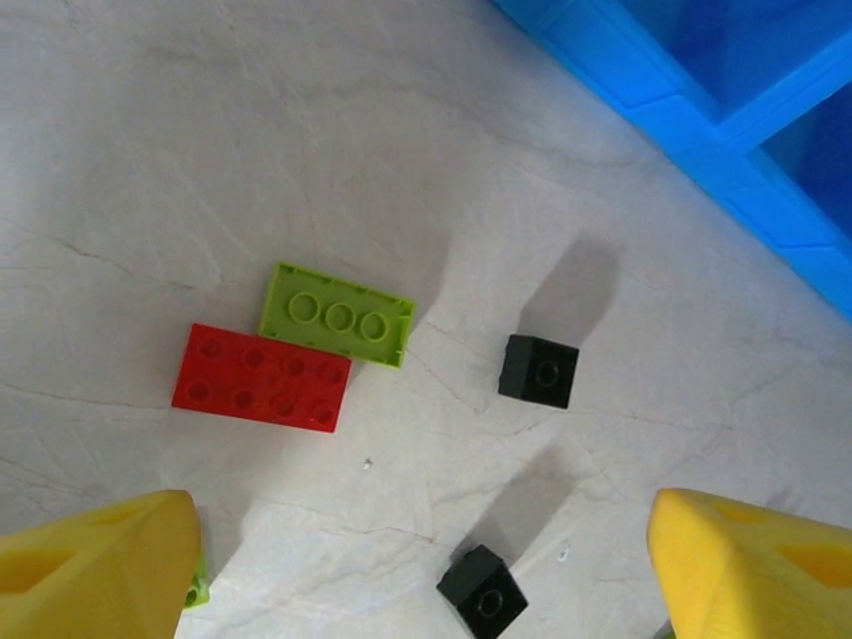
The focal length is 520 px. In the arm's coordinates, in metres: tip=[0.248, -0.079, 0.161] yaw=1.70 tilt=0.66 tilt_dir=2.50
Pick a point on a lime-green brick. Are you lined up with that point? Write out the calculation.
Lime-green brick: pixel (317, 312)
Spot straight below the gripper: (267, 415)
Error right in the picture ~ 0.021 m
Error up in the picture ~ 0.040 m
Picture right, in the arm's axes = (cos(yaw), sin(yaw)) = (cos(1.70), sin(1.70)) = (-0.129, 0.992)
Picture up, in the arm's axes = (-sin(yaw), cos(yaw)) = (-0.992, -0.129)
Move = error right * picture right + error up * picture up = 0.021 * (-0.129, 0.992) + 0.040 * (-0.992, -0.129) = (-0.042, 0.016) m
Target = tip + move = (0.248, -0.079) + (-0.042, 0.016) = (0.206, -0.063) m
Distance to move = sqrt((-0.042)**2 + 0.016**2) = 0.045 m
Lined up (within 0.02 m)? 0.045 >= 0.02, so no
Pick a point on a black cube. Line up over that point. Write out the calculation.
Black cube: pixel (481, 589)
Spot straight below the gripper: (267, 415)
Error right in the picture ~ 0.098 m
Error up in the picture ~ -0.091 m
Picture right, in the arm's axes = (cos(yaw), sin(yaw)) = (cos(1.70), sin(1.70)) = (-0.129, 0.992)
Picture up, in the arm's axes = (-sin(yaw), cos(yaw)) = (-0.992, -0.129)
Move = error right * picture right + error up * picture up = 0.098 * (-0.129, 0.992) + (-0.091) * (-0.992, -0.129) = (0.078, 0.109) m
Target = tip + move = (0.248, -0.079) + (0.078, 0.109) = (0.326, 0.030) m
Distance to move = sqrt(0.078**2 + 0.109**2) = 0.134 m
Lined up before the move (within 0.02 m)? 0.134 >= 0.02, so no
